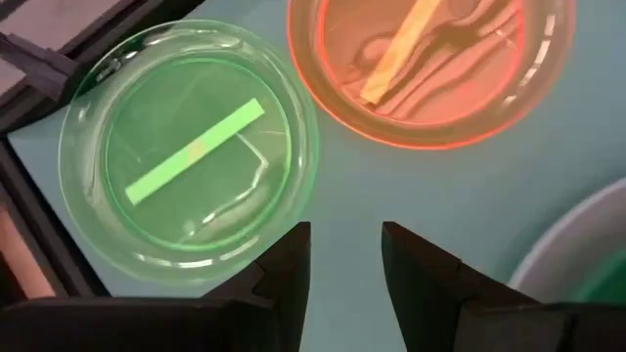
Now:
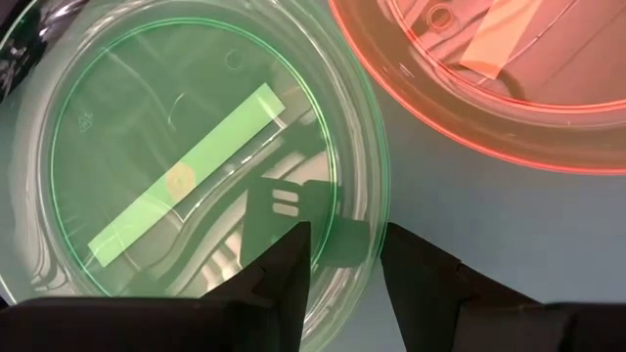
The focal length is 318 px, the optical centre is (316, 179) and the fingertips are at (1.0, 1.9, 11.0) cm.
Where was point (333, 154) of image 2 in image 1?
[289, 137]
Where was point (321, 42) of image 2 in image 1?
[289, 81]
